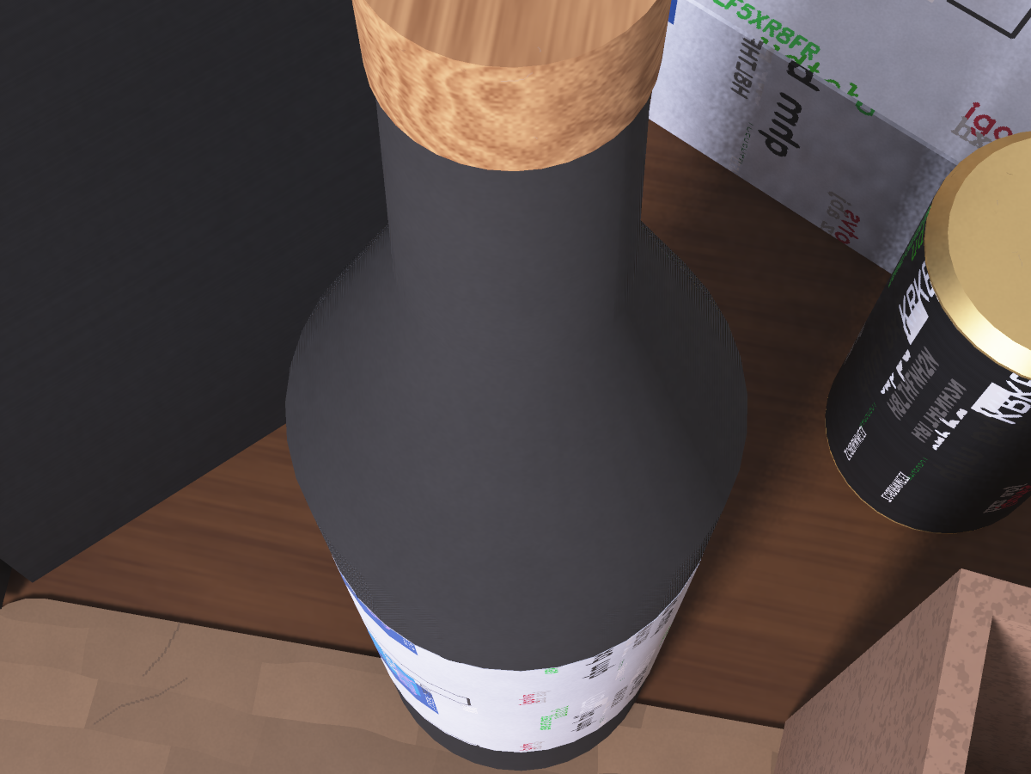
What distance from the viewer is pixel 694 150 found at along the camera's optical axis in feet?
1.52

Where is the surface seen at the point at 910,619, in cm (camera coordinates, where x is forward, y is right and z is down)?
(26.6, 7.5, 4.4)

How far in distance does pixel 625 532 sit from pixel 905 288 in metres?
0.16

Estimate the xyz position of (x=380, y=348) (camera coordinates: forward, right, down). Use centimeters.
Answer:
(19.0, -1.8, -0.5)

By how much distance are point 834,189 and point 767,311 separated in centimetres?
4.3

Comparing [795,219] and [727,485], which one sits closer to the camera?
[727,485]

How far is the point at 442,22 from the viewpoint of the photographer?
0.12 metres

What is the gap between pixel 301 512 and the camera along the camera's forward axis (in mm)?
419

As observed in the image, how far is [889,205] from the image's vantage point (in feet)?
1.37

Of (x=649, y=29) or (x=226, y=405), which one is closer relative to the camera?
(x=649, y=29)

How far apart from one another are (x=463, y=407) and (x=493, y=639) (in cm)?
5.7

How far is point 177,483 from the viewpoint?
0.41 m

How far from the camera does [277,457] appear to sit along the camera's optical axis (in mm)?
426

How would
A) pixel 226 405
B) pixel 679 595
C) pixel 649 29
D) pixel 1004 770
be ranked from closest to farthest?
pixel 649 29, pixel 679 595, pixel 1004 770, pixel 226 405

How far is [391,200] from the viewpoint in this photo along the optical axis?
6.22 inches

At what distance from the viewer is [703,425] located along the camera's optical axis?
0.21 meters

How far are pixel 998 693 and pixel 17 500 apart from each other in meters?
0.24
